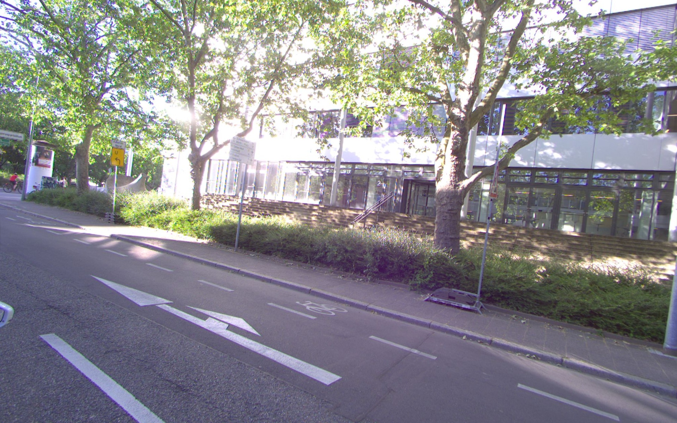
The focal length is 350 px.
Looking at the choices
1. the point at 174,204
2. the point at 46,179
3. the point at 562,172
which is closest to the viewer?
the point at 174,204

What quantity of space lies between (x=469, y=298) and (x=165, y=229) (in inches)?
463

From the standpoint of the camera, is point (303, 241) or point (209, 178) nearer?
point (303, 241)

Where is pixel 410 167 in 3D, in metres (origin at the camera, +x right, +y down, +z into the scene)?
(5.53, -3.99, 27.24)

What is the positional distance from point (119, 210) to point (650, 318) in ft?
60.0

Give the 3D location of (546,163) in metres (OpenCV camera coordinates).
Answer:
(10.79, -2.88, 18.23)

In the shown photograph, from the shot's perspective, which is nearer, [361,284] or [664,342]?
[664,342]

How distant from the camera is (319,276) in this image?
901 centimetres

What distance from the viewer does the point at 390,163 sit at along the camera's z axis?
2289cm

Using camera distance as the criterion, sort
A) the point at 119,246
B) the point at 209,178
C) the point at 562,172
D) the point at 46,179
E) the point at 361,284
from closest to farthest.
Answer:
the point at 361,284
the point at 119,246
the point at 562,172
the point at 46,179
the point at 209,178

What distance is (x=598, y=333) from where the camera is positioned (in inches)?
252

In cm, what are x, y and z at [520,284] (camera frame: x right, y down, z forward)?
(389, 132, 750)

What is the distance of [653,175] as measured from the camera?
54.6 feet

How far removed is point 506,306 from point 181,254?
844 centimetres

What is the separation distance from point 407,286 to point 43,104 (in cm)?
2505

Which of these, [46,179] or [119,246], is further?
[46,179]

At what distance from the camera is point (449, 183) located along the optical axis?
8642 millimetres

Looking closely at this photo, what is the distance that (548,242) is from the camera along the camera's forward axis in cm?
1362

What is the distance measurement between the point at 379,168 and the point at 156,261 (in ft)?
59.7

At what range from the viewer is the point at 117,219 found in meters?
15.0

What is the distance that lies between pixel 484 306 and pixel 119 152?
51.5 ft

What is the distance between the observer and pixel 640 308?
6.53 metres

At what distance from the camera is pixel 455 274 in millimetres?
7929
